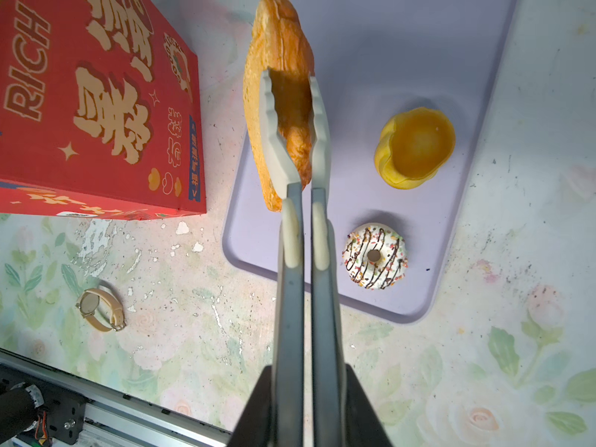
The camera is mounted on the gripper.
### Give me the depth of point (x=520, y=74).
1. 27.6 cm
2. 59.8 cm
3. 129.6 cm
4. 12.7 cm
1. 27.6 cm

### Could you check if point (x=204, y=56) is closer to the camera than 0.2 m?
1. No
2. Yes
1. No

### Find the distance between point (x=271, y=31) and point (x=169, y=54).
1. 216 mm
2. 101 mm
1. 216 mm

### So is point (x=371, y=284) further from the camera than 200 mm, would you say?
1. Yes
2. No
1. Yes

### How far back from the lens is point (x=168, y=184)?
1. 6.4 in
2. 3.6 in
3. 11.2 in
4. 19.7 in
3. 11.2 in

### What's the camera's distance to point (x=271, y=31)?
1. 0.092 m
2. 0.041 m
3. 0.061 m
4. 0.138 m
4. 0.138 m

